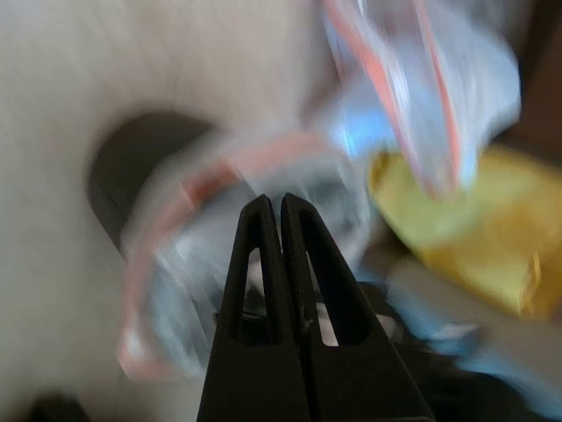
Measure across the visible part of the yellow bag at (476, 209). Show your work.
True span: about 25.4 cm
Edges: (446, 277), (504, 147)
Apparent span = sqrt((504 - 446)^2 + (277 - 147)^2) = 142 px
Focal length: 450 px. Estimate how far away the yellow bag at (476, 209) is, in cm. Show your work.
Distance from the camera = focal length * true span / apparent span = 450 * 25.4 / 142 = 80.5 cm
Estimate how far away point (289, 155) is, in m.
0.372
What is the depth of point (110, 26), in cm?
53.0
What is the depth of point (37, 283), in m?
0.603
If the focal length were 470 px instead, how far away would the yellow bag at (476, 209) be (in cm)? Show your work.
Distance from the camera = focal length * true span / apparent span = 470 * 25.4 / 142 = 84.1 cm
